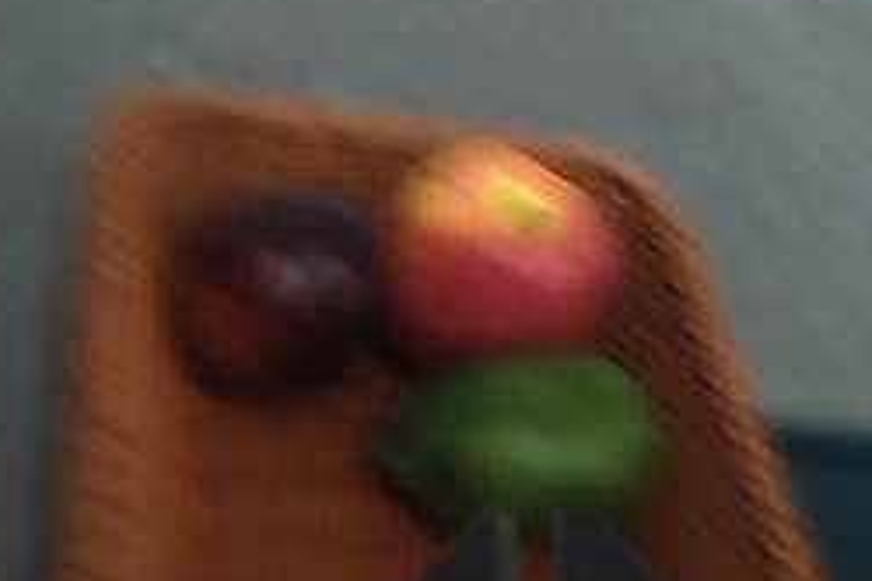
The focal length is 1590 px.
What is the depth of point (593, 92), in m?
0.703
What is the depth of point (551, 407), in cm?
44.3
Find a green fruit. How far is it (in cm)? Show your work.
Pixel: (523, 435)
Edges: (382, 475), (654, 410)
Size in the image = √((654 − 382)² + (475 − 410)²) = 280 px
True size ≈ 8.0 cm
Depth = focal length × true size / size in the image = 1590 × 8.0 / 280 = 45.4 cm
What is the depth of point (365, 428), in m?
0.481
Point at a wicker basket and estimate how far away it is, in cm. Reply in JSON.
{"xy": [236, 547], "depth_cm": 43.2}
